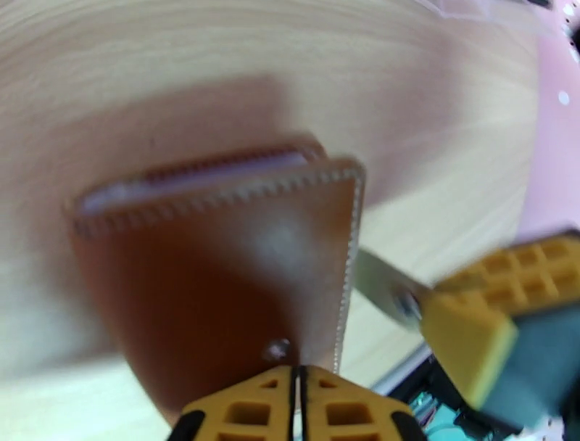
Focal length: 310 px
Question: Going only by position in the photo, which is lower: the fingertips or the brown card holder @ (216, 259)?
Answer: the fingertips

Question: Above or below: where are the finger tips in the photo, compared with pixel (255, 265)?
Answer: below

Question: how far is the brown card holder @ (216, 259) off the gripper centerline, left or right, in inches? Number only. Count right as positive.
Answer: -0.8

